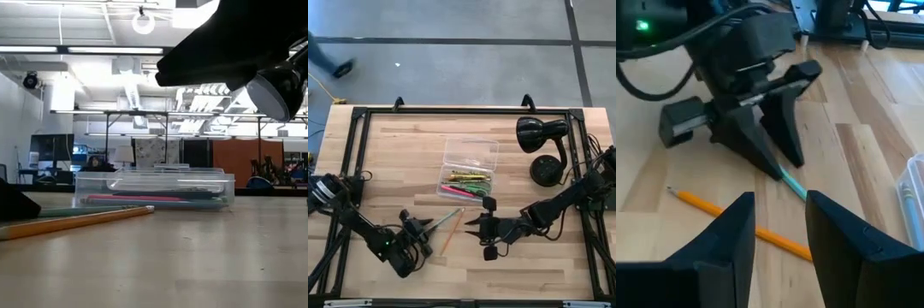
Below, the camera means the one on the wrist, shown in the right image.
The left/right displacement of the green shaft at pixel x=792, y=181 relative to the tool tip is 2.9 centimeters right.
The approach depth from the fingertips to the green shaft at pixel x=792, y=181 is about 14.6 centimeters.
